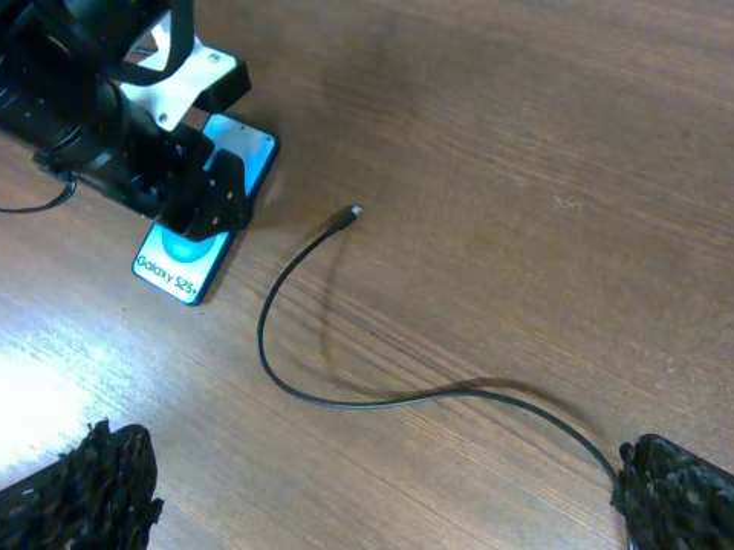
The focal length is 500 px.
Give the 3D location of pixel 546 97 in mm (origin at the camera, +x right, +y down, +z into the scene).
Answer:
(138, -137, 371)

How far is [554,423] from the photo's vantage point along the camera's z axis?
33.0 centimetres

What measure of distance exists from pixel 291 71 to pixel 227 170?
5.15 inches

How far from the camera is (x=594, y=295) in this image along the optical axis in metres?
0.337

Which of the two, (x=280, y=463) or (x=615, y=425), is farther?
(x=280, y=463)

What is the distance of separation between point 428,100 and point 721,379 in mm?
290

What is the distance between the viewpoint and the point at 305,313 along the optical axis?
1.297ft

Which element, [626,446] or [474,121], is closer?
[626,446]

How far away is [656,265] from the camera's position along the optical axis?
1.079 ft

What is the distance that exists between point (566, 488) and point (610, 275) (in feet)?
0.482

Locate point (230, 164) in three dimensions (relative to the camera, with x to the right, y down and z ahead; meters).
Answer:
(-0.099, -0.081, 0.368)

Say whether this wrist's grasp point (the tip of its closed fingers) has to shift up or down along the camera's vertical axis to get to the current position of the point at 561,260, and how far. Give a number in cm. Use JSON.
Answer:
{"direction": "up", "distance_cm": 4.5}

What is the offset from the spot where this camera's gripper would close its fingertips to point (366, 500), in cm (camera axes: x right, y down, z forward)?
(-0.6, 12.8, 26.3)

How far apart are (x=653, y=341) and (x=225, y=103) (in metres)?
0.341

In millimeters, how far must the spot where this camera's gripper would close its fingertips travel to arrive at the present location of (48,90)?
262

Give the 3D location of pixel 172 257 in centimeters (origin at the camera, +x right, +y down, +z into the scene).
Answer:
(-16.2, -1.5, 42.3)

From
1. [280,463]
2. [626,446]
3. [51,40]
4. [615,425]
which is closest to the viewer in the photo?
[51,40]

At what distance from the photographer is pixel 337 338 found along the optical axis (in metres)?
0.384

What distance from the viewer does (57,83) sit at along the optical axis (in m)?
0.258

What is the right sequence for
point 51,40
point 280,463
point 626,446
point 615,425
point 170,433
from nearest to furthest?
point 51,40, point 626,446, point 615,425, point 280,463, point 170,433

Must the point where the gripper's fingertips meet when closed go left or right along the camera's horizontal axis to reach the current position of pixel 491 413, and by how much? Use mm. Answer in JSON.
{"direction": "right", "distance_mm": 82}

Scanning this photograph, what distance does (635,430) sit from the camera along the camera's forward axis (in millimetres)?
316

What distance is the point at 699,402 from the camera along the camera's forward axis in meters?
0.308

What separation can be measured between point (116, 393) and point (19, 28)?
0.295 meters

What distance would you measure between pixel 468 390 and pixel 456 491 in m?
0.069

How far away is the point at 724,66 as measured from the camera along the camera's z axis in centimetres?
33.9

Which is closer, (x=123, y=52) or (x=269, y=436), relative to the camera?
(x=123, y=52)
